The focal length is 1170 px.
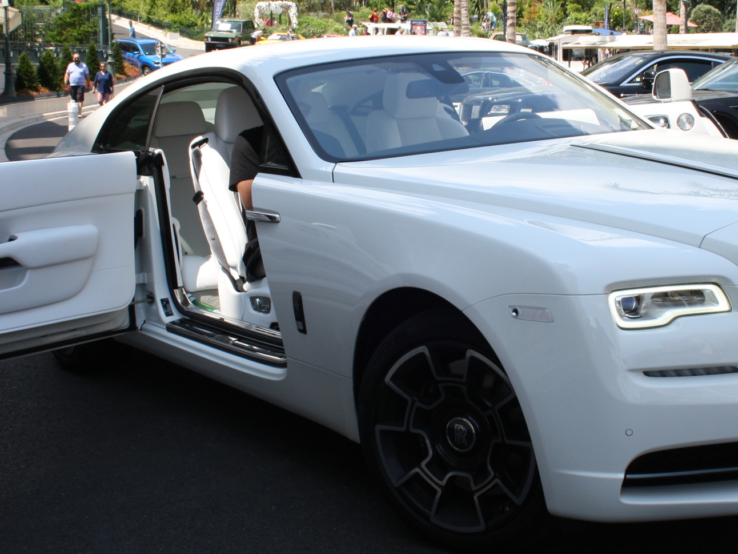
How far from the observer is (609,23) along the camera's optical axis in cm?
7183

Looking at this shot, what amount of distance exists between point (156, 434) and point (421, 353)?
5.99ft

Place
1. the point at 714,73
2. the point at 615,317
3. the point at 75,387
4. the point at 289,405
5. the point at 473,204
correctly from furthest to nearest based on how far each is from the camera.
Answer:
the point at 714,73 > the point at 75,387 > the point at 289,405 > the point at 473,204 > the point at 615,317

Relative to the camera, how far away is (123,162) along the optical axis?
4635 mm

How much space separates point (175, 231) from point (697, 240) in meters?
2.72

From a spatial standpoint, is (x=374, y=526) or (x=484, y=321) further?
(x=374, y=526)

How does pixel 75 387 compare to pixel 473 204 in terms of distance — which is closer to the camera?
pixel 473 204

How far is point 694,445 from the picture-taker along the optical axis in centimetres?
305

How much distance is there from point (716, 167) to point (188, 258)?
2.95 m

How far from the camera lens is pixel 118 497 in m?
4.27

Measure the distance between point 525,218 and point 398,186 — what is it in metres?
0.60

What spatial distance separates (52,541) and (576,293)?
1967 mm

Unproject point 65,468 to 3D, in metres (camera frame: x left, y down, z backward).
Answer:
(1.16, 0.73, -4.61)

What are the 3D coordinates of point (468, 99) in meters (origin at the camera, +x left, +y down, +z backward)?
(-0.40, -0.71, -4.63)

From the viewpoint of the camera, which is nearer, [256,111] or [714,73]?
[256,111]

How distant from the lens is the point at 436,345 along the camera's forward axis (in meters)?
3.47

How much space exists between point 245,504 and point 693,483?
5.42 ft

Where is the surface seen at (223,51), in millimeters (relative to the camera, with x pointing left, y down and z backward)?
(613, -952, -4937)

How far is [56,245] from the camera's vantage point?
14.5 ft

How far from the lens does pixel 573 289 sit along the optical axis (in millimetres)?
3046

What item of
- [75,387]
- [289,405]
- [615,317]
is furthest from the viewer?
[75,387]

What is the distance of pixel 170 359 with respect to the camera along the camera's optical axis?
16.6ft

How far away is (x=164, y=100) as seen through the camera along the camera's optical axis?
5819mm
